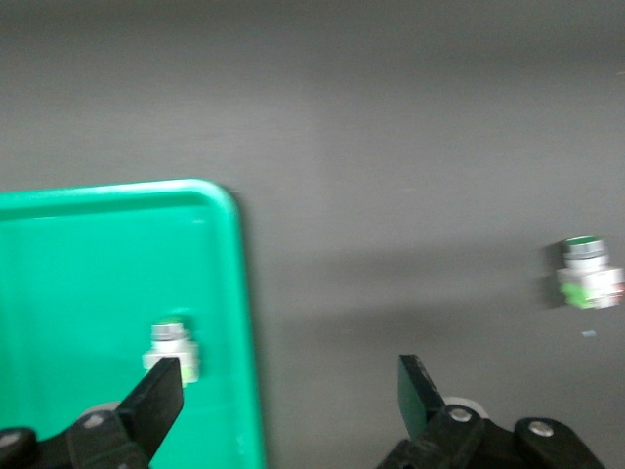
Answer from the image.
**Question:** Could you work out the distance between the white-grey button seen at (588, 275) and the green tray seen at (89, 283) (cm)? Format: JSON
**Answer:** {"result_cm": 47.3}

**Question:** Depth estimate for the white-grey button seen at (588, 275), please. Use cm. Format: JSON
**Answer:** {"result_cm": 34.6}

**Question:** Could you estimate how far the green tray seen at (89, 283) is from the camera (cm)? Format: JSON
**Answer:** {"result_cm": 36.7}

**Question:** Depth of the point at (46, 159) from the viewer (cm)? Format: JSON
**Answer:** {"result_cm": 35.3}

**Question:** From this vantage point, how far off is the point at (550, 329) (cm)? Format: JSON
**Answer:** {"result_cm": 38.5}

